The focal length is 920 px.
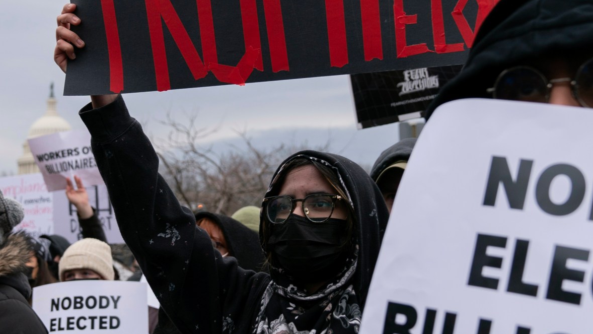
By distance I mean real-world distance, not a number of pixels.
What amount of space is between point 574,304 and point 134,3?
1.91m

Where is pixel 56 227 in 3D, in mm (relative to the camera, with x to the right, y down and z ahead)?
(-2467, 616, 9502)

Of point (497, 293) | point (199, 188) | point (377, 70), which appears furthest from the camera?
point (199, 188)

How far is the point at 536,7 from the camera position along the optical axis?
1538 mm

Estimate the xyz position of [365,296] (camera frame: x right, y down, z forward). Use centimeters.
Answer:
(20, 38, 274)

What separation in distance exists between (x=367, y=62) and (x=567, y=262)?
136 cm

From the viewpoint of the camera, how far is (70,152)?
926cm

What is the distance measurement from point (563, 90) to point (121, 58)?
168 cm

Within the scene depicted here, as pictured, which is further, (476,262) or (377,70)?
(377,70)

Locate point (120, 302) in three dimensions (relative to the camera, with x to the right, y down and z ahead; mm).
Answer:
(-1121, 855, 5922)

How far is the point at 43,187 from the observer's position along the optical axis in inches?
476

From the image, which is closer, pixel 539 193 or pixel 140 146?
pixel 539 193

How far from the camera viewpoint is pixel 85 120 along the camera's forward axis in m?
2.87

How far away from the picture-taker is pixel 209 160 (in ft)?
72.1

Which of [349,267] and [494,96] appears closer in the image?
[494,96]

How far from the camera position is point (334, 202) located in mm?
2869

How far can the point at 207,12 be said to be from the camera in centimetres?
279

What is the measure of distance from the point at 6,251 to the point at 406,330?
3.36 m

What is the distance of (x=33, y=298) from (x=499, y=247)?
5.25m

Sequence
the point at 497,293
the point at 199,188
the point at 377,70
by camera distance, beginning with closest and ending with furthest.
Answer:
the point at 497,293 < the point at 377,70 < the point at 199,188

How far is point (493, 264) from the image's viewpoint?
1388mm

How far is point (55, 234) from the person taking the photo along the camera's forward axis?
32.2ft

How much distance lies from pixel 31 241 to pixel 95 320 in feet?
2.14
